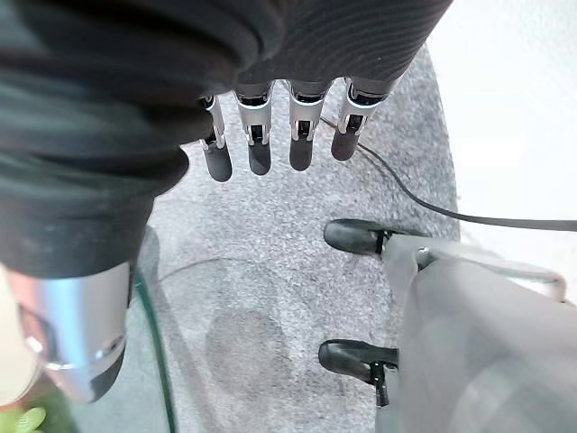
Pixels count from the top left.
- Is the spot at pixel x=551, y=84 at less than 0.3 metres from the camera? (Y/N)
- N
- Has the spot at pixel x=293, y=349 got more than 0.42 metres of space between it and the camera? (Y/N)
- Y
- What is the Euclidean distance between the spot at pixel x=293, y=349 and the spot at pixel x=239, y=394?
- 0.183 metres
- camera to the spot at pixel x=236, y=312 distance pls
- 0.680 metres
- Tell me the distance from the viewpoint to the spot at pixel x=77, y=105.
- 0.041 metres
- How far off is the spot at pixel x=239, y=394 from whoever took this picture?
- 0.692 metres
